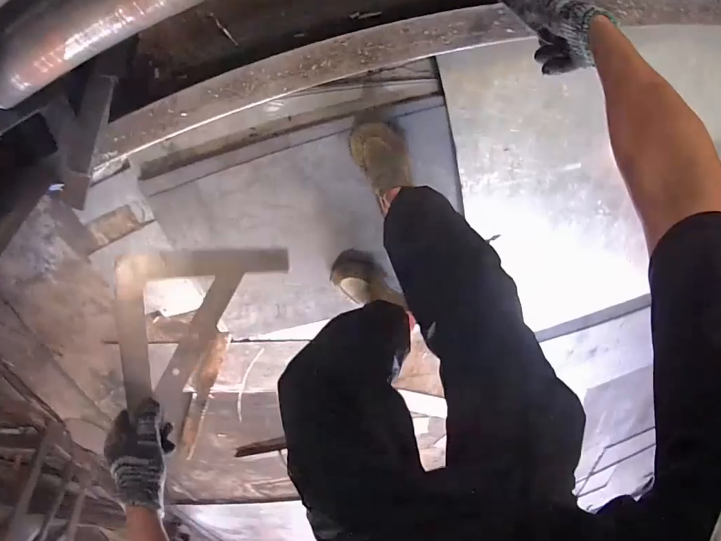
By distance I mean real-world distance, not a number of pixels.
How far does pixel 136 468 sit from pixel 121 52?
2.427 feet

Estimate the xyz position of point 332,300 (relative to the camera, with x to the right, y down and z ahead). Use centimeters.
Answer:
(-7.1, 7.8, 109.5)

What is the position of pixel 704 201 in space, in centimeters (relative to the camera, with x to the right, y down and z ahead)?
(23.7, -4.4, 21.6)

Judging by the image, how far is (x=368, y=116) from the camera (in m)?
0.826

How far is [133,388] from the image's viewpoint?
0.506m

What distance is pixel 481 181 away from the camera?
0.914m

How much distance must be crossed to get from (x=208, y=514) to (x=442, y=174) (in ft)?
7.606

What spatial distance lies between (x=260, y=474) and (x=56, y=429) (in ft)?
3.252

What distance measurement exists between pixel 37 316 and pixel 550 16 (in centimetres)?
153.6

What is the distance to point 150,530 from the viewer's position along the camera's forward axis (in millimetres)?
397

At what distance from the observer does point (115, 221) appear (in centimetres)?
96.9

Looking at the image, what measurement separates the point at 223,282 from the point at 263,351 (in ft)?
2.413

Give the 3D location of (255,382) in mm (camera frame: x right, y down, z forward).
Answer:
(-342, 373, 1349)

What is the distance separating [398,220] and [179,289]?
0.743 metres

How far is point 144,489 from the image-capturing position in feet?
1.415

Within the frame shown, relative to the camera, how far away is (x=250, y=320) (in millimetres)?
1157

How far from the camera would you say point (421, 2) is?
74.5 cm

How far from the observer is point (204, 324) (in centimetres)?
58.9
